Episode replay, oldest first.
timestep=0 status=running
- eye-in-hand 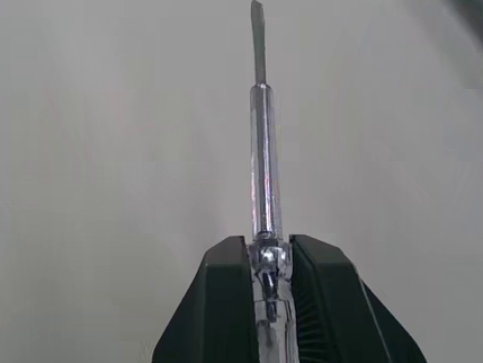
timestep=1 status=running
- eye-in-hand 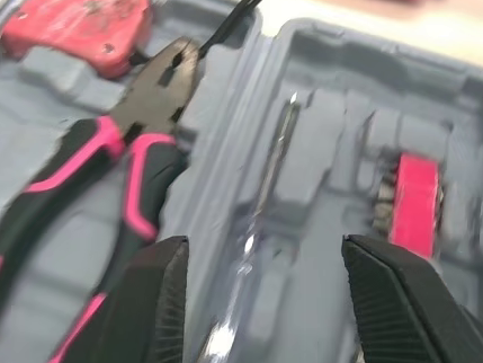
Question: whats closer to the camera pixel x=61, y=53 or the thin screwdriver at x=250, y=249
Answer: the thin screwdriver at x=250, y=249

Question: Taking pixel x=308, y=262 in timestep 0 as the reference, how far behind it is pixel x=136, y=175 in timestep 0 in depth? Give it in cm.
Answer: roughly 9.2 cm

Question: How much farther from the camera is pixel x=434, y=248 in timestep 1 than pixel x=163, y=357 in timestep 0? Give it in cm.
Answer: 10.3 cm

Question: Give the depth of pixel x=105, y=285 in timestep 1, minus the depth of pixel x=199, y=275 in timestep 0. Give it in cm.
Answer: 6.4 cm

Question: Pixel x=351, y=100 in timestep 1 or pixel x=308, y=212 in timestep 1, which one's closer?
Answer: pixel x=308, y=212 in timestep 1

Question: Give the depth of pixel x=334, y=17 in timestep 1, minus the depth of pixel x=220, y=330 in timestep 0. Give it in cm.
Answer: 19.6 cm

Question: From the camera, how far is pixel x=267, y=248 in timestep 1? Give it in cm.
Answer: roughly 16.4 cm

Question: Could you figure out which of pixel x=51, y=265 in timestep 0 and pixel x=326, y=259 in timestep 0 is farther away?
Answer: pixel x=51, y=265 in timestep 0

